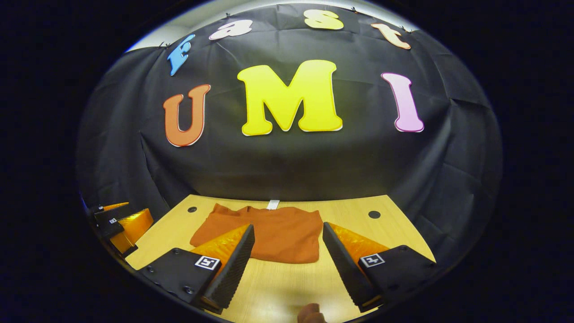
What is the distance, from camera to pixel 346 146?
1.662 ft

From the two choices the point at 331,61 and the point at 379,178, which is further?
the point at 379,178

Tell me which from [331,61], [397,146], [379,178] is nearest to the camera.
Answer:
[331,61]

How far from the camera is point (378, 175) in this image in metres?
0.563

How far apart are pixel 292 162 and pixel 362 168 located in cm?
29.8

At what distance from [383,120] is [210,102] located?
0.709 meters

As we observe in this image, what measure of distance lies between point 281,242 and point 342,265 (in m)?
0.382

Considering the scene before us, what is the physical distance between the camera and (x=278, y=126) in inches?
19.67

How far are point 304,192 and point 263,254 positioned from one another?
0.364 meters

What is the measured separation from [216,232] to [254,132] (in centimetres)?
45.9

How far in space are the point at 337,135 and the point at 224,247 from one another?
1.659ft

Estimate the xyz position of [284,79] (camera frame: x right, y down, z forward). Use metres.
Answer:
(-0.012, -0.359, 0.443)

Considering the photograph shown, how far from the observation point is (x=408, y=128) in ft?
1.460

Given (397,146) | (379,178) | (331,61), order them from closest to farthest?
(331,61) < (397,146) < (379,178)

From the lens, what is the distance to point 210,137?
0.536 m

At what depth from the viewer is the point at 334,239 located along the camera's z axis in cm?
10.6

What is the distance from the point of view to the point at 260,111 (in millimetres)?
484

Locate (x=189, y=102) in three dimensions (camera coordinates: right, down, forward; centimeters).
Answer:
(-45.7, -33.0, 49.2)

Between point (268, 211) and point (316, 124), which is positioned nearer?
point (316, 124)

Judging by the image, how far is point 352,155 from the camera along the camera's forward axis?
520 mm

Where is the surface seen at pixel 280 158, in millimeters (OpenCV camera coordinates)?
(-30, -30, 541)

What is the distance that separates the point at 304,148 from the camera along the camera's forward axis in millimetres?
519
